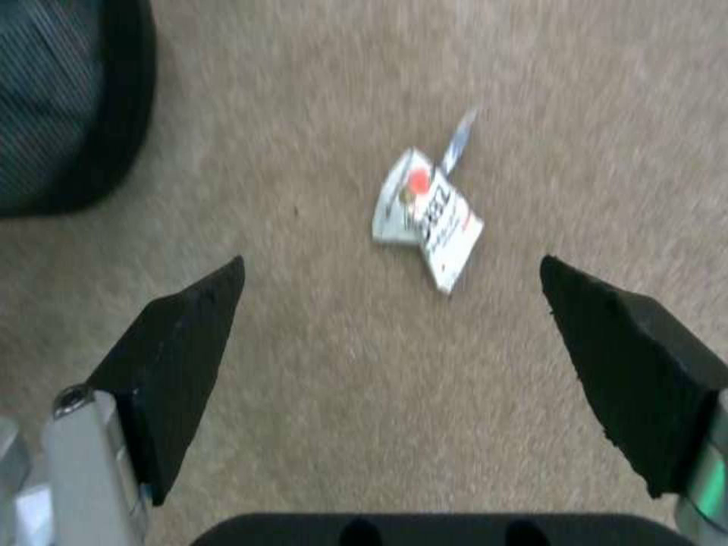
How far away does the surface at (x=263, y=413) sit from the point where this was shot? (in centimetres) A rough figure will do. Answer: 29
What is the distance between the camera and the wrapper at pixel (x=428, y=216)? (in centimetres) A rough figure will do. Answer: 28
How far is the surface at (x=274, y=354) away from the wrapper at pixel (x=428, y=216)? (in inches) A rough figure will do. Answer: 6
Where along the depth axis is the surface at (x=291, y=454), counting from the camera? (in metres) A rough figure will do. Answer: 0.28
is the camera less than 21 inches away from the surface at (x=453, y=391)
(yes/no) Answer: yes
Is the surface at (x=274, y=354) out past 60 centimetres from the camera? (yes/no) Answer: no
